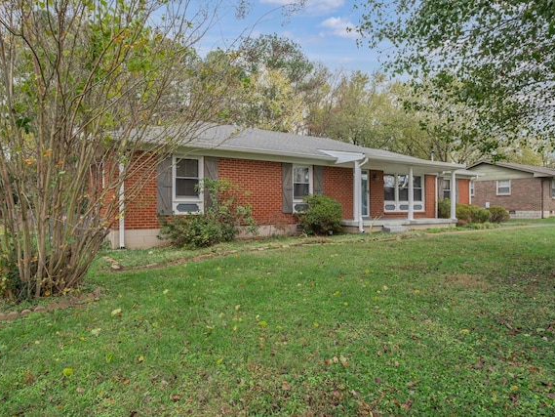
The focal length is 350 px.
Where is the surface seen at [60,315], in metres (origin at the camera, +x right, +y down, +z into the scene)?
(-2.41, 1.20, 3.84)

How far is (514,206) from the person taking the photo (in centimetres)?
2393

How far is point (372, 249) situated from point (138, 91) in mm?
5838

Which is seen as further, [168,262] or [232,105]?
[168,262]

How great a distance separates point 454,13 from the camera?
4906mm

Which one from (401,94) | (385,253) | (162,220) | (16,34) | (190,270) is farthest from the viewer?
(401,94)

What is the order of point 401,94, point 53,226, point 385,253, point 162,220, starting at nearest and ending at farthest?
1. point 53,226
2. point 385,253
3. point 162,220
4. point 401,94

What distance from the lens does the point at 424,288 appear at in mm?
4993

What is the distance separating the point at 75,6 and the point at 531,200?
27.0 metres

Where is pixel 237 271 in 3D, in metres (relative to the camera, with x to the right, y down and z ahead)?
(-0.67, 1.05, 5.85)

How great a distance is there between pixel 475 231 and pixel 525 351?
1026 cm

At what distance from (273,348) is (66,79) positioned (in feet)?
11.4

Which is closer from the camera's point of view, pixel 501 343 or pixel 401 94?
pixel 501 343

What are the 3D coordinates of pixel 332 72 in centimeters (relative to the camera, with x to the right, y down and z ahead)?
(446, -1111, 2867)

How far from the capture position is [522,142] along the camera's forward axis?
699cm

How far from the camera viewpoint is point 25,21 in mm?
3228

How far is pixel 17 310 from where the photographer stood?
393 centimetres

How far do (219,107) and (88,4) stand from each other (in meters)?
2.07

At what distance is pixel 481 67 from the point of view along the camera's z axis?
5.81m

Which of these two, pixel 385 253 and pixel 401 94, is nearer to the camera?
pixel 385 253

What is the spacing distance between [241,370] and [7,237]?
3319mm

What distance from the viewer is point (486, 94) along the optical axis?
18.3ft

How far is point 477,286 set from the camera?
513cm
